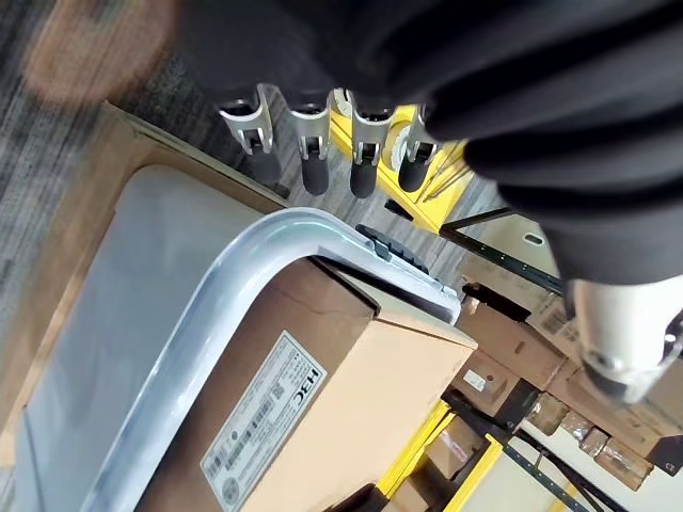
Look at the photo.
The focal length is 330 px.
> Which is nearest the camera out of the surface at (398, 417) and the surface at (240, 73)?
surface at (240, 73)
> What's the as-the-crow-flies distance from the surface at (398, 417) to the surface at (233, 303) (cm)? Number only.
26.5
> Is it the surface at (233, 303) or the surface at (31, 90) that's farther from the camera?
surface at (31, 90)
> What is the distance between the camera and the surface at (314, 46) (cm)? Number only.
6.5
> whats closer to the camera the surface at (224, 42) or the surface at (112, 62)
surface at (224, 42)
